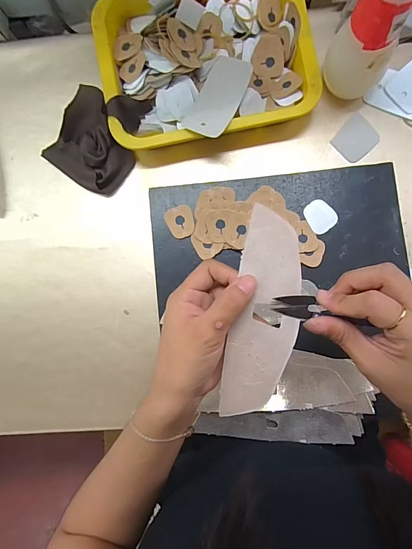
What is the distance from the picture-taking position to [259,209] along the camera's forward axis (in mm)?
281

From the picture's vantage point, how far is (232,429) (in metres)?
0.380

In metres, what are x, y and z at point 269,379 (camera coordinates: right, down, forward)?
(0.050, 0.083, 0.260)

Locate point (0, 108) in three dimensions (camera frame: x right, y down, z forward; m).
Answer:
(-0.276, -0.222, 0.474)

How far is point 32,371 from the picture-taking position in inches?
17.70

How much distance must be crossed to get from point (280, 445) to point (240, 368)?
180 mm

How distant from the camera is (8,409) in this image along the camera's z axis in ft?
1.478

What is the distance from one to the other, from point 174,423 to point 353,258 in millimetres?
279

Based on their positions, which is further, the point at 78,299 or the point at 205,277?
the point at 78,299

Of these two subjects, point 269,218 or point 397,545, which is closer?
point 397,545

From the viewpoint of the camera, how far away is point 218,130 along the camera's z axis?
404mm

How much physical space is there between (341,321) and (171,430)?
0.531 feet

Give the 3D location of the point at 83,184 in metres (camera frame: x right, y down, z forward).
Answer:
(-0.155, -0.114, 0.443)

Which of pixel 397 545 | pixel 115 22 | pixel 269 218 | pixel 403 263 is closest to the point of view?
pixel 397 545

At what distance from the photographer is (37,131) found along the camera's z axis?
0.473 metres

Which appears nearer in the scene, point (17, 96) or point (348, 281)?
point (348, 281)

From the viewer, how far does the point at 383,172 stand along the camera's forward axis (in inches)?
15.98

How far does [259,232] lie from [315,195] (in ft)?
0.585

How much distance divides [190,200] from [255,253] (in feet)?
0.608

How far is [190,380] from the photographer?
0.819 ft

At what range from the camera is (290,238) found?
273 millimetres

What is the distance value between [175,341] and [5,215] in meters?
0.347

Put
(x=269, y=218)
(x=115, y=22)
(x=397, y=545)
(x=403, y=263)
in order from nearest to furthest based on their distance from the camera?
(x=397, y=545) < (x=269, y=218) < (x=403, y=263) < (x=115, y=22)
